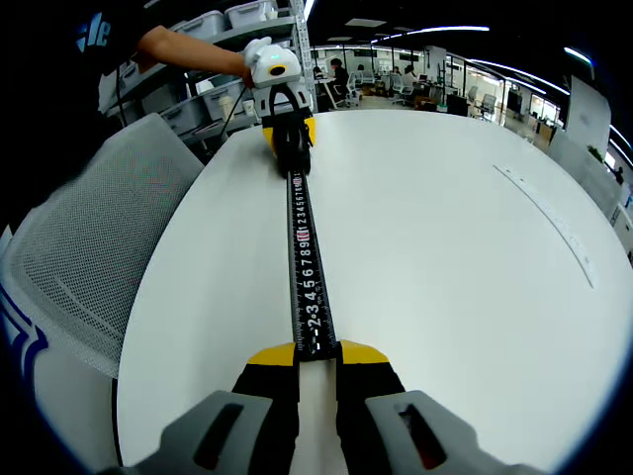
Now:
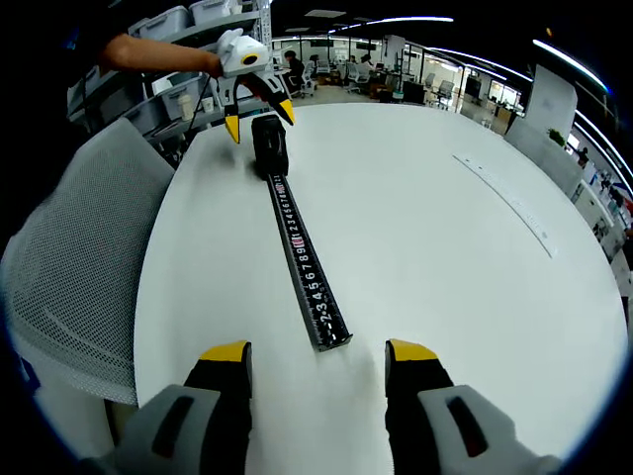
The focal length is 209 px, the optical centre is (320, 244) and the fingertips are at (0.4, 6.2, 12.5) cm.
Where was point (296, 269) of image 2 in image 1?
[293, 263]
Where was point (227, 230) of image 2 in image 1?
[238, 224]
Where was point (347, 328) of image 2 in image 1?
[335, 339]
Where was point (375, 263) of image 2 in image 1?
[389, 270]
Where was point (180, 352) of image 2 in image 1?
[175, 340]
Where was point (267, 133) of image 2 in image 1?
[288, 129]
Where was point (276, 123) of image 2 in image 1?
[297, 118]
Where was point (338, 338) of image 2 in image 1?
[323, 349]
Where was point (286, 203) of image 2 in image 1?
[300, 196]
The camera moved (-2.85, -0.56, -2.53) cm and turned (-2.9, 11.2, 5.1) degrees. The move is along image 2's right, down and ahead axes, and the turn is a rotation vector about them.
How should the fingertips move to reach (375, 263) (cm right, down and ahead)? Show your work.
Match in image 1: (389, 270)
Lens distortion: small
With the camera's turn undone = (389, 270) rotated by (2.9, -11.2, -5.1) degrees = (347, 254)
Parallax in x = 347 − 375 = -28 px
Pixels from centre = 347 − 320 = 27 px
Depth = (focal length × move right − pixels from centre × move ahead) / parallax = (209 × (-2.85) − 27 × (-2.53)) / (-28) = (-595.65 − (-68.31)) / (-28) = -527.34 / (-28) = 18.8 cm
Right of the camera = (x − centre x) × depth / focal length = (375 − 320) × 18.8 / 209 = 4.9 cm
Down from the camera = (y − centre y) × depth / focal length = (263 − 244) × 18.8 / 209 = 1.7 cm
From the fingertips = (right, down, depth) − fingertips = (4.9, 1.7, 18.8) − (0.4, 6.2, 12.5) = (4.5, -4.5, 6.3) cm
Between the fingers? no
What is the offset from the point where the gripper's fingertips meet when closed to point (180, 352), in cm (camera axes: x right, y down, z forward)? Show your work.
Match in image 1: (175, 340)
Lens distortion: too large to triangulate
Depth ≈ 13.6 cm
Right of the camera ≈ -12.3 cm
Down from the camera ≈ 9.6 cm
From the fingertips = (right, down, depth) − fingertips = (-12.3, 9.6, 13.6) − (0.4, 6.2, 12.5) = (-12.7, 3.4, 1.1) cm
Between the fingers? no
